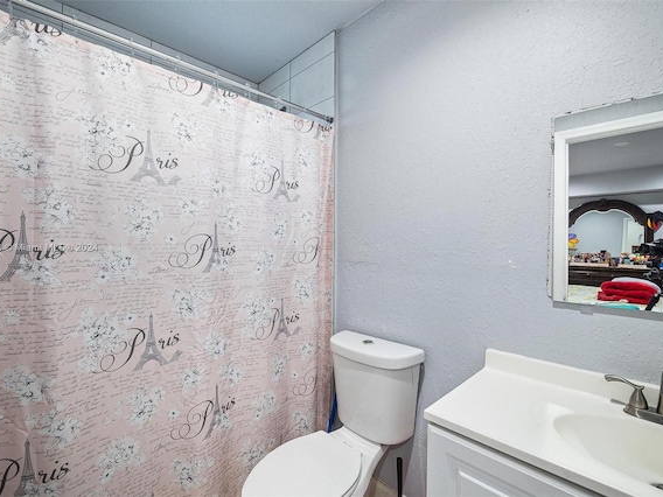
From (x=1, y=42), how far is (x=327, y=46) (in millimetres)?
1339

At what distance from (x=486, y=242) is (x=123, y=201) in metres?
1.26

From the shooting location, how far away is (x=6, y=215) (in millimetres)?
812

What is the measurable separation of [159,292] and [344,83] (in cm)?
133

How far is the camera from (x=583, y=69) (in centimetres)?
95

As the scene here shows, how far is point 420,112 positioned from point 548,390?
1.09 metres

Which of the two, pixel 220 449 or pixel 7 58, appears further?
pixel 220 449

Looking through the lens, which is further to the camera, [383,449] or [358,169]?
[358,169]

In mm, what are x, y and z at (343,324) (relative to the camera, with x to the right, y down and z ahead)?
(63, 403, 1632)

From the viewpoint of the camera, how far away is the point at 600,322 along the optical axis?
3.02ft

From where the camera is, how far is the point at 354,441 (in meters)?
1.29

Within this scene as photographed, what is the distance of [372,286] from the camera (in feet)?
4.90

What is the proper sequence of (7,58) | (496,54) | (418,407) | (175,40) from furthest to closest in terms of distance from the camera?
(175,40), (418,407), (496,54), (7,58)

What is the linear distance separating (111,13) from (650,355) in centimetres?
252

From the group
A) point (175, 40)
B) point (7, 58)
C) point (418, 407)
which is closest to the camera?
point (7, 58)

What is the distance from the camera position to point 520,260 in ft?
3.48

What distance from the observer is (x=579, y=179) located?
0.97 meters

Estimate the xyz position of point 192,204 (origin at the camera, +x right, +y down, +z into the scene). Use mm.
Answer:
(-527, -165, 1151)

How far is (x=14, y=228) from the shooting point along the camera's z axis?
0.82 meters

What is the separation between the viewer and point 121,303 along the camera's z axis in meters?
1.00

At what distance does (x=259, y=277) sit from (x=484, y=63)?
3.95ft

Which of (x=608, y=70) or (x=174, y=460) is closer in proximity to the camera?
(x=608, y=70)

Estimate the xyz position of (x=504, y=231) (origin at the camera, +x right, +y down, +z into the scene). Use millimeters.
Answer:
(599, -58, 1092)
